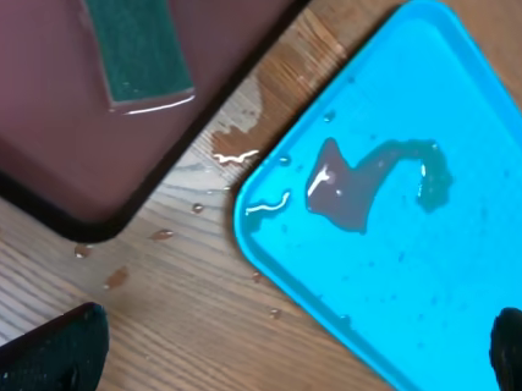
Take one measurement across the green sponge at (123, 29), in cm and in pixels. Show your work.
Actual span ≈ 4.7 cm
Endpoints: (96, 37), (170, 17)
Span in the image = √((170 − 96)² + (37 − 17)²) = 77 px
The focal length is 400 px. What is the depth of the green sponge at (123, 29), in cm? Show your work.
Distance from the camera = focal length × actual span / span in the image = 400 × 4.7 / 77 = 24.4 cm
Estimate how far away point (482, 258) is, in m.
0.423
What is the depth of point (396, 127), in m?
0.374
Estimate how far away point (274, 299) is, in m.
0.331
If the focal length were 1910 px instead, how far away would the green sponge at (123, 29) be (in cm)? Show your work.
Distance from the camera = focal length × actual span / span in the image = 1910 × 4.7 / 77 = 116.6 cm
